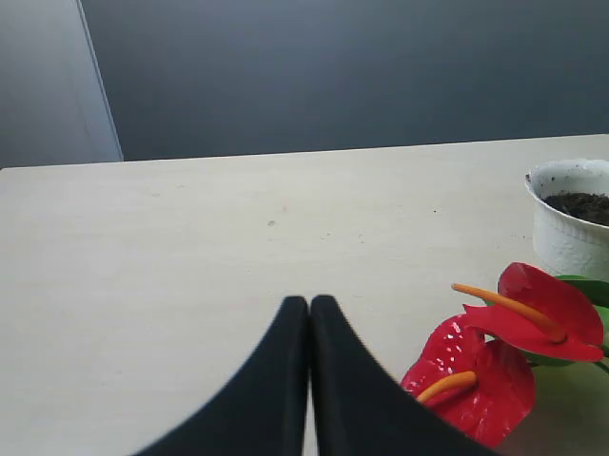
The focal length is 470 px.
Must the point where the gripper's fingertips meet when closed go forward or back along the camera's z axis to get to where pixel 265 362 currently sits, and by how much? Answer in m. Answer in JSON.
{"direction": "back", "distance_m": 0.035}

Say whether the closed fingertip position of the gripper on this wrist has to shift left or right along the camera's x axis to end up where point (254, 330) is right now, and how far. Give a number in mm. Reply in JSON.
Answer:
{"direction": "left", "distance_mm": 42}

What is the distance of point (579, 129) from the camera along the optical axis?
1.038 meters

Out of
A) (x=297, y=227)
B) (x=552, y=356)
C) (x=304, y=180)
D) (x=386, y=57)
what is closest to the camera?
(x=552, y=356)

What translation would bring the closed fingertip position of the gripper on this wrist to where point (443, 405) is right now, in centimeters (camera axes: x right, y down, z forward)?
(7.8, 8.0, 14.6)

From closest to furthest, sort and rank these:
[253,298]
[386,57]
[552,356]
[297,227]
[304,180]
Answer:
1. [552,356]
2. [253,298]
3. [297,227]
4. [304,180]
5. [386,57]

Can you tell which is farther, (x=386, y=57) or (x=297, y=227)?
(x=386, y=57)

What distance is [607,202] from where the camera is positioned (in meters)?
0.441

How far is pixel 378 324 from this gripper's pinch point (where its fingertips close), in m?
0.288

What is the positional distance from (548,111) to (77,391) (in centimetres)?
102.5

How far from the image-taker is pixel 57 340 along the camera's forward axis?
39.6 centimetres

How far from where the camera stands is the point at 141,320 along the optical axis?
1.352 ft

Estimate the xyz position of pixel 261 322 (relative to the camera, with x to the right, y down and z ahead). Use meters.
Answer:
(-0.035, 0.099, 0.400)

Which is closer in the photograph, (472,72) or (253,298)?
(253,298)

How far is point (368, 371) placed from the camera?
0.268ft

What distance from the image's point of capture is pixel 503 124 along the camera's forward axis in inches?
40.84

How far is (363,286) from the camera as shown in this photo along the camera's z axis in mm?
437

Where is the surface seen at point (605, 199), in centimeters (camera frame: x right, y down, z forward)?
(28.5, -0.7, 44.5)

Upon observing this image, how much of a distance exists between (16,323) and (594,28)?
107.4 cm

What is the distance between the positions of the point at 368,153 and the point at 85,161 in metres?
0.687

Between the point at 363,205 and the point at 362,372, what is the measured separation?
1.622 feet

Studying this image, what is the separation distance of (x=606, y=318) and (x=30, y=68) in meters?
1.046

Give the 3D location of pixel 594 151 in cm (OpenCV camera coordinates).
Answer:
(42.0, -8.0, 68.2)

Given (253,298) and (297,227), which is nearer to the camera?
(253,298)

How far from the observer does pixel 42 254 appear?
20.06 inches

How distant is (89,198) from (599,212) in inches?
22.95

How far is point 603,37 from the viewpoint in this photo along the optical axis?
94.0 cm
